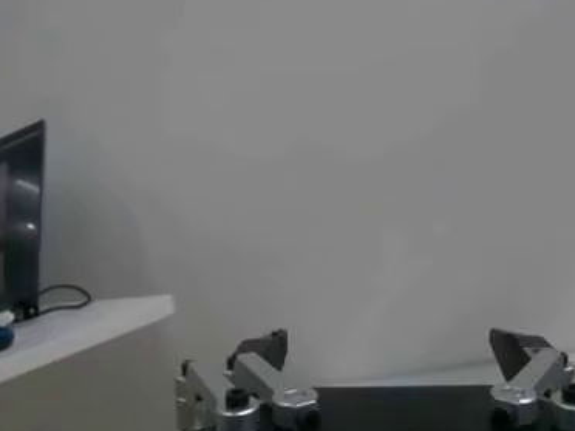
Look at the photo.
Query: How far does the camera sit from the spot at <180, 343>? (in inches)
Result: 33.5
Query: What is the depth value of the spot at <376, 142>? (in inches)
Result: 27.4
Query: i need the depth for the spot at <393, 312>
(in inches)
Result: 28.1
